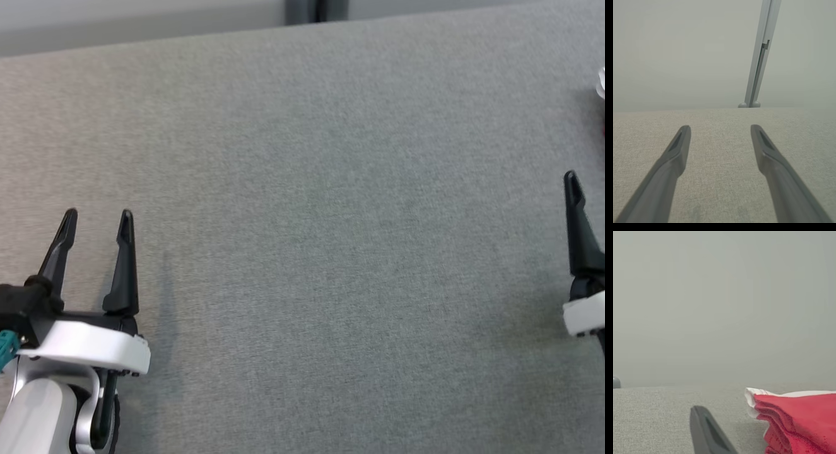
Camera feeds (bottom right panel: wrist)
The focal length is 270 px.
What's the straight distance from the surface at (x=665, y=346) over to the surface at (x=655, y=434), in meters? Digits only.

0.407

is the surface at (x=655, y=434) more distant from the lens than the surface at (x=753, y=341)

No.

What's the depth of the surface at (x=665, y=346) in this frame, in meters? Digits only.

0.661

What is the direct line distance between the surface at (x=702, y=343) and the surface at (x=690, y=342), in meters? Digits only.

0.030

